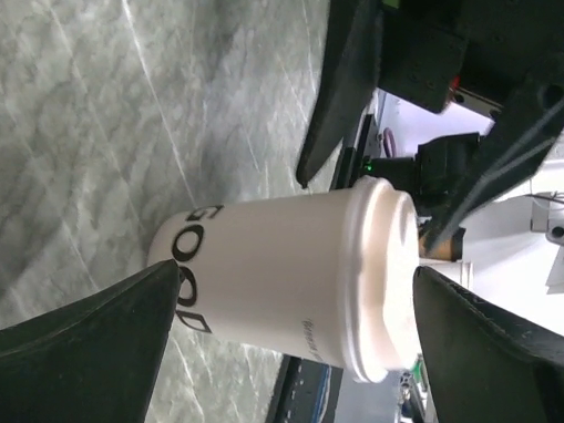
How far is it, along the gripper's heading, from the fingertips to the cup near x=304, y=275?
0.3 inches.
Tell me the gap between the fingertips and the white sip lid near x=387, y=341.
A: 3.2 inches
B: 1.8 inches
B
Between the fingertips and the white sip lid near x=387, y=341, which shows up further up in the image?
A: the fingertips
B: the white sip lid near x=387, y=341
A
